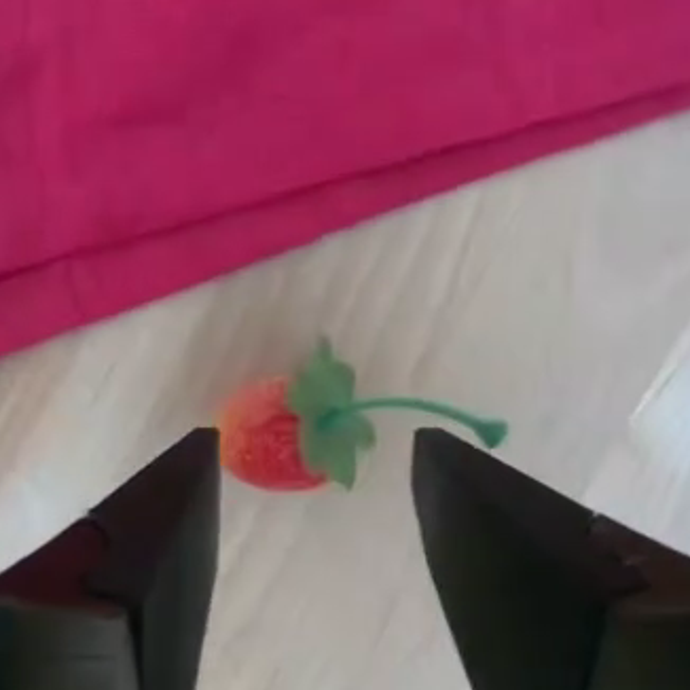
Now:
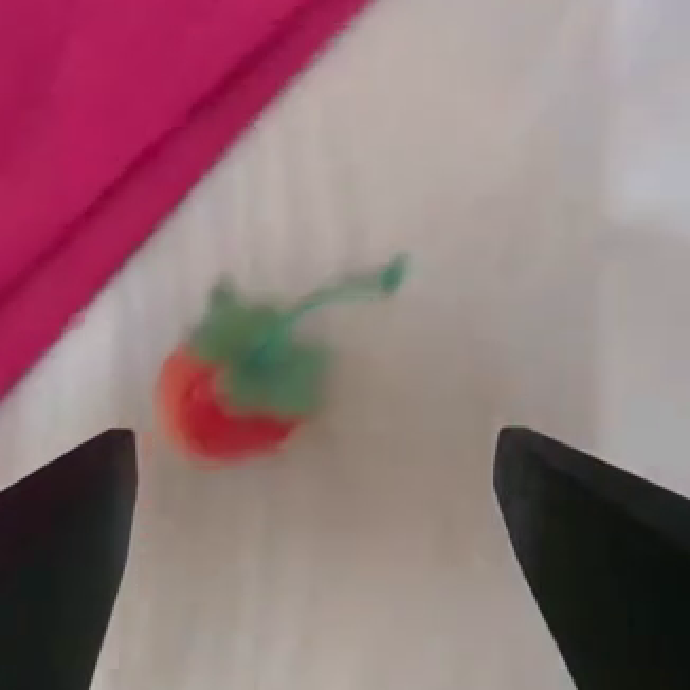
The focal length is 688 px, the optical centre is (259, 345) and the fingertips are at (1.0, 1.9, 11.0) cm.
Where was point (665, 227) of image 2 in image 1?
[664, 450]
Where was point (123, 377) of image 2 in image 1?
[190, 367]
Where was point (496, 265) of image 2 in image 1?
[535, 429]
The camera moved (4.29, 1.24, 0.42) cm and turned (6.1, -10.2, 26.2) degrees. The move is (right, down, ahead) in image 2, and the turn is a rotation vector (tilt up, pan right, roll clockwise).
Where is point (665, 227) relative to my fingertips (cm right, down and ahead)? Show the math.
In image 1: (664, 450)
Lens distortion: small
Corrected for the turn = (664, 450) rotated by (-6.1, 10.2, -26.2) degrees = (875, 294)
Shift in x = 875 - 665 = 210 px
Pixels from centre = 875 - 259 = 616 px
Depth = (focal length * move right - pixels from centre * move ahead) / shift = (688 * 4.29 - 616 * 0.42) / 210 = (2951.52 - 258.72) / 210 = 2692.8 / 210 = 12.8 cm
Right of the camera = (x - centre x) * depth / focal length = (665 - 259) * 12.8 / 688 = 7.6 cm
Down from the camera = (y - centre y) * depth / focal length = (227 - 345) * 12.8 / 688 = -2.2 cm
Offset = (right, down, depth) - fingertips = (7.6, -2.2, 12.8) - (1.0, 1.9, 11.0) = (6.6, -4.1, 1.8) cm
Would closing now pinch that exact spot? no
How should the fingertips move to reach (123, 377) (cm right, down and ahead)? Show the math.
In image 1: (190, 367)
Lens distortion: small
Corrected for the turn = (190, 367) rotated by (-6.1, 10.2, -26.2) degrees = (342, 439)
Shift in x = 342 - 123 = 219 px
Pixels from centre = 342 - 259 = 83 px
Depth = (focal length * move right - pixels from centre * move ahead) / shift = (688 * 4.29 - 83 * 0.42) / 219 = (2951.52 - 34.86) / 219 = 2916.66 / 219 = 13.3 cm
Right of the camera = (x - centre x) * depth / focal length = (123 - 259) * 13.3 / 688 = -2.6 cm
Down from the camera = (y - centre y) * depth / focal length = (377 - 345) * 13.3 / 688 = 0.6 cm
Offset = (right, down, depth) - fingertips = (-2.6, 0.6, 13.3) - (1.0, 1.9, 11.0) = (-3.6, -1.3, 2.3) cm
Would closing now pinch that exact spot? no
